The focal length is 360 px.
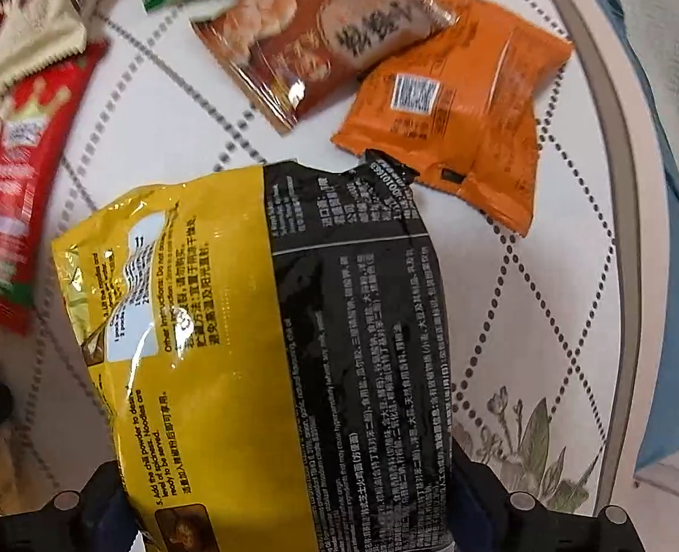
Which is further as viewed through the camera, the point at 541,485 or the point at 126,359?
the point at 541,485

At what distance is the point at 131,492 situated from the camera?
2.65 inches

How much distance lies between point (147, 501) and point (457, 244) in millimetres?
183

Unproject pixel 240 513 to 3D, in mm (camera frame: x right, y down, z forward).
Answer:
(-22, 56, 71)

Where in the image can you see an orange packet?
(462,104)

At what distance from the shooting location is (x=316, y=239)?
0.08m

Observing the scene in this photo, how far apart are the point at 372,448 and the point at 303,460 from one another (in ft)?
0.06

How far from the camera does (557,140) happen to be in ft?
0.66

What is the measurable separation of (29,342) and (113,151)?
0.407 ft

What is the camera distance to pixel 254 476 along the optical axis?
7.3cm

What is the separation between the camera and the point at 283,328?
7.8 centimetres

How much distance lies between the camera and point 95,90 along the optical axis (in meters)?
0.17

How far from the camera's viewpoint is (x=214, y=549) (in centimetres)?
6.9

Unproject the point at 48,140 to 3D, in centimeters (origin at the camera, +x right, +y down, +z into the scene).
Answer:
(-16.7, -9.0, 15.6)

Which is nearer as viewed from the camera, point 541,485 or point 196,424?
point 196,424

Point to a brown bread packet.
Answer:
(314, 27)

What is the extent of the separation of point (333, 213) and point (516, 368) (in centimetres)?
16.4

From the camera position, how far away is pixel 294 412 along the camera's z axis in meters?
0.08
